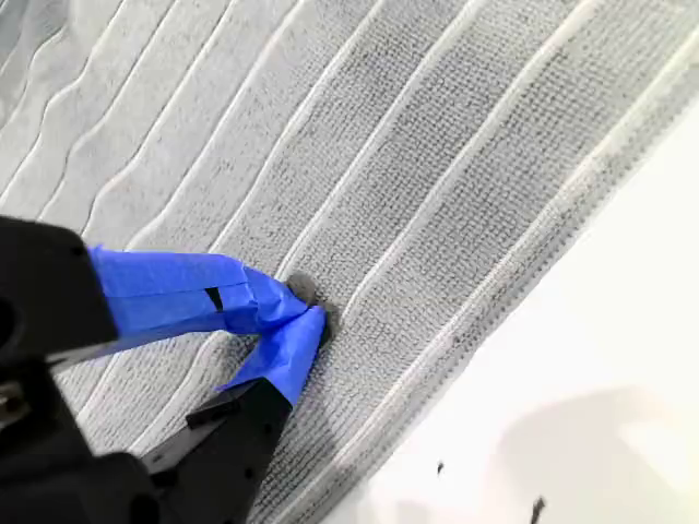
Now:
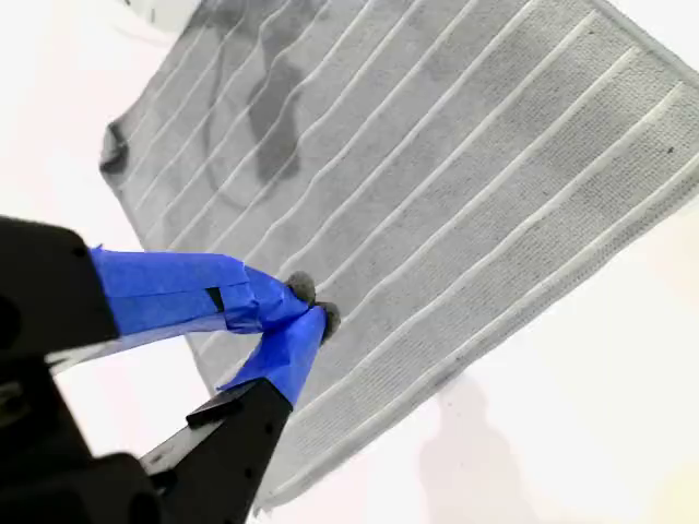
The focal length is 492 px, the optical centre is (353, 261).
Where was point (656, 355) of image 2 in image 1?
out of view
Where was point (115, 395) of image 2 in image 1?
out of view
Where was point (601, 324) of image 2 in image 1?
out of view
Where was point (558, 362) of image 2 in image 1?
out of view
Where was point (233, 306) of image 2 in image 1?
on the gripper
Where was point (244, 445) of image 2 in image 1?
on the gripper
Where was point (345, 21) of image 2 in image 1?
out of view
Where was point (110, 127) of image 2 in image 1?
out of view
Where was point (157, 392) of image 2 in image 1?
out of view
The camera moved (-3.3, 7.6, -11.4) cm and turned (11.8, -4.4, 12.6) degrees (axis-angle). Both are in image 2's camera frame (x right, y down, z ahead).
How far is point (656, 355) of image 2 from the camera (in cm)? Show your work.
In image 1: out of view, so can't triangulate
Estimated depth ≈ 19.3 cm
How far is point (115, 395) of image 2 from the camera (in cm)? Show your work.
In image 1: out of view, so can't triangulate
Estimated depth ≈ 35.2 cm
